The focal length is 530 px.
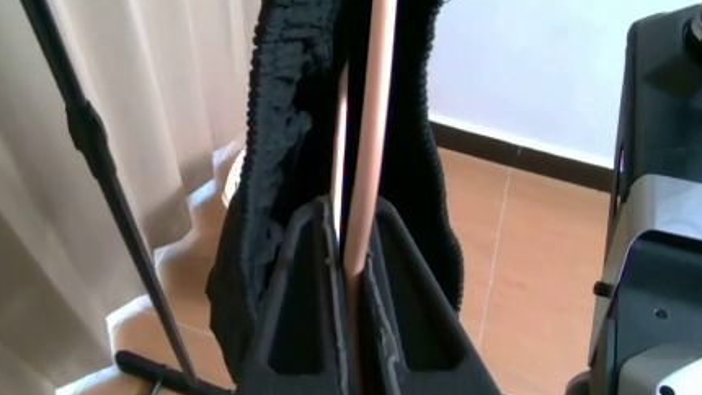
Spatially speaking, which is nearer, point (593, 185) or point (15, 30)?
point (15, 30)

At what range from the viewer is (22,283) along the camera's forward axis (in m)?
0.79

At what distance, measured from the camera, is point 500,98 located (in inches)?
62.92

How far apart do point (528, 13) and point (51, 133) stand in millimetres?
1140

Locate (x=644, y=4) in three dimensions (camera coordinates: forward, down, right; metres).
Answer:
(1.311, -0.438, 0.662)

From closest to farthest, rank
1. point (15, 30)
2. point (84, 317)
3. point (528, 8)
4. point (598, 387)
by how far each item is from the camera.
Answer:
point (598, 387) → point (15, 30) → point (84, 317) → point (528, 8)

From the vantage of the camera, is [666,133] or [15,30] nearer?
[666,133]

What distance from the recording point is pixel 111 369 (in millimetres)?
1132

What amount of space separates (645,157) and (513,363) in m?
1.05

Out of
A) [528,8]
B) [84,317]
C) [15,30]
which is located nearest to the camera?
[15,30]

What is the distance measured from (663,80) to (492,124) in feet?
4.01

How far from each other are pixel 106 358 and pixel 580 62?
1371 mm

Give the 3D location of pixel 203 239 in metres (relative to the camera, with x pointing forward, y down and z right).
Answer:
(1.421, 0.114, -0.407)

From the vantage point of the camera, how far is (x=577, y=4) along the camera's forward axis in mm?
1347

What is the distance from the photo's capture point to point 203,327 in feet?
4.08

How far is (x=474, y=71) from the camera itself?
5.097 feet

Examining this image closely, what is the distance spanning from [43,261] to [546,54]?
1286 mm

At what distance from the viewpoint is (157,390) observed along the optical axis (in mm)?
1118

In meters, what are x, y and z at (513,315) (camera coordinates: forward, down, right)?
(1.432, 0.315, 0.423)

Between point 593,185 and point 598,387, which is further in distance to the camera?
point 593,185

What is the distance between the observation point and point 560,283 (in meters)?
1.51

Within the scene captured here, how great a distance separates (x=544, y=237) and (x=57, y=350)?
1.30 meters

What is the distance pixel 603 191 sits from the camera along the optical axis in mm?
1715
